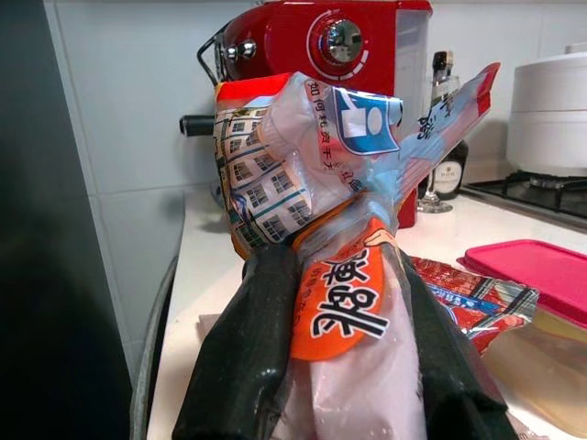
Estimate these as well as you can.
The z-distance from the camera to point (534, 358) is one hundred ninety millimetres.
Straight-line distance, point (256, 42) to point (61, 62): three hundred twenty-eight millimetres.
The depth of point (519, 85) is five hundred ninety-seven millimetres.
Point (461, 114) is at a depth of ninety-six millimetres.
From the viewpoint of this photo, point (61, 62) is five hundred forty-five millimetres away.
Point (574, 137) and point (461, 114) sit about five hundred eighty-three millimetres from each other.
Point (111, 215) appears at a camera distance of six hundred eight millimetres.
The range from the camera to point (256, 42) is four hundred fifteen millimetres.
